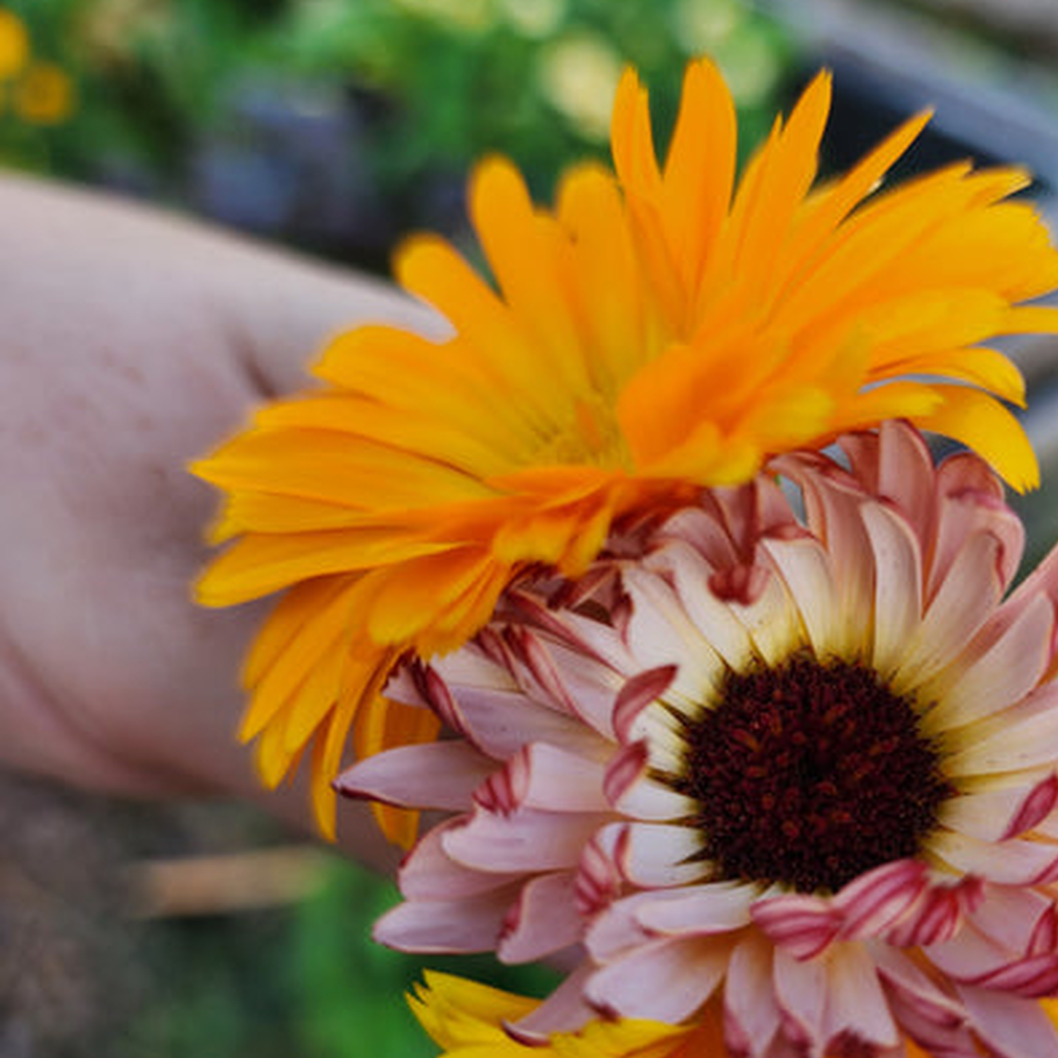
Depth reading at the bouquet of calendula flowers at (756, 815)?
169 millimetres
what's the gap in depth from the orange calendula flower at (606, 392) to point (30, 601)
50 millimetres
How far is the bouquet of calendula flowers at (756, 815) away from the dark red flower center at (810, 775)?
5 millimetres
how far away is the orange calendula flower at (606, 392) from point (606, 274)
10 millimetres
how far away is point (606, 274) from the camera in this shot
171 millimetres
